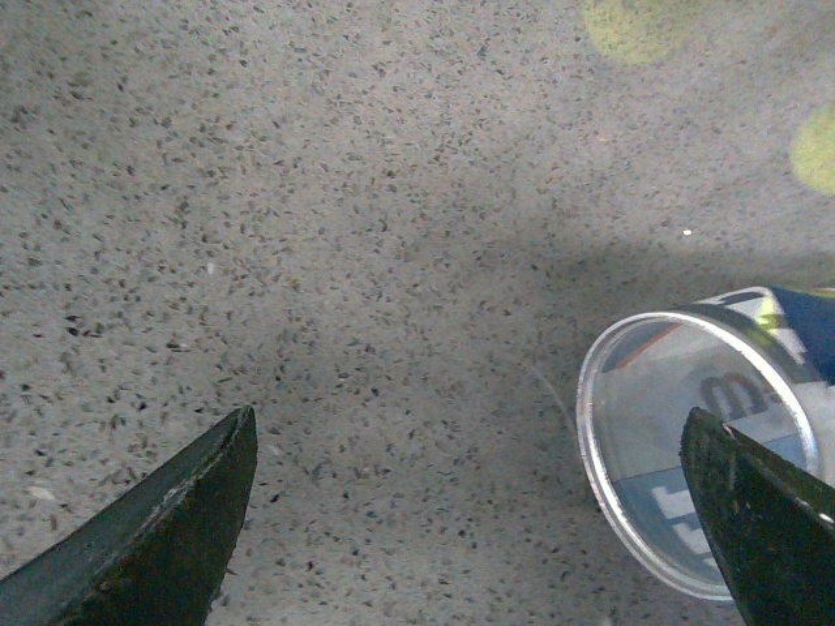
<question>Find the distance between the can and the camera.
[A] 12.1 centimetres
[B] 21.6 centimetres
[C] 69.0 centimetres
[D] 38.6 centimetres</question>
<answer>A</answer>
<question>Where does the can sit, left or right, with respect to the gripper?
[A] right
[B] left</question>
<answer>A</answer>
